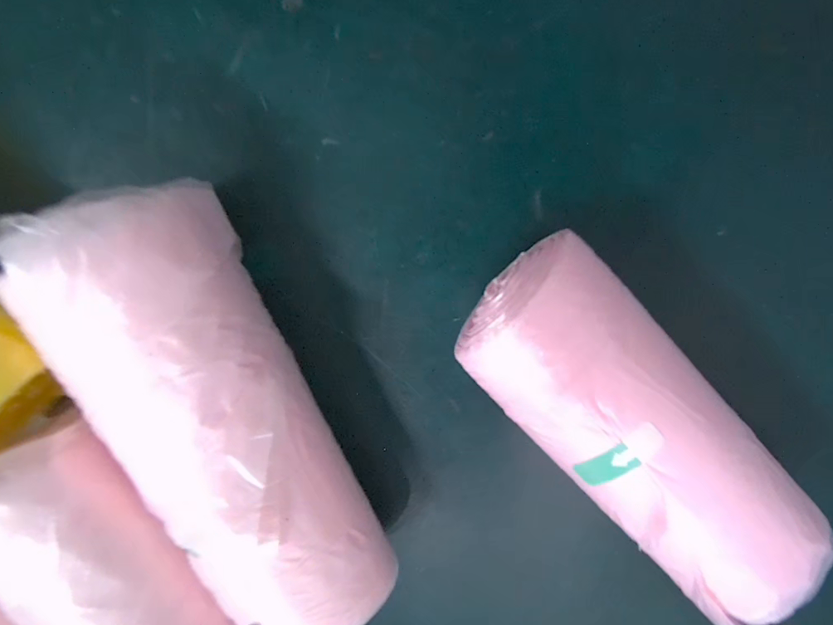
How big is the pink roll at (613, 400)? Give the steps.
Real span ≈ 13.8 cm
Opposite edges: (498, 276), (802, 603)
Span in the image = √((802 − 498)² + (603 − 276)²) = 446 px
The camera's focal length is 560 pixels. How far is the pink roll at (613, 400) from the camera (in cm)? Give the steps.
Distance from the camera = focal length × real span / span in the image = 560 × 13.8 / 446 = 17.3 cm
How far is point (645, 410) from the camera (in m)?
0.166
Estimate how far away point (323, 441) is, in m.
0.175
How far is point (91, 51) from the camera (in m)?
0.163
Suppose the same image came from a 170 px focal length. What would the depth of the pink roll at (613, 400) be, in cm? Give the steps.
Distance from the camera = focal length × real span / span in the image = 170 × 13.8 / 446 = 5.3 cm
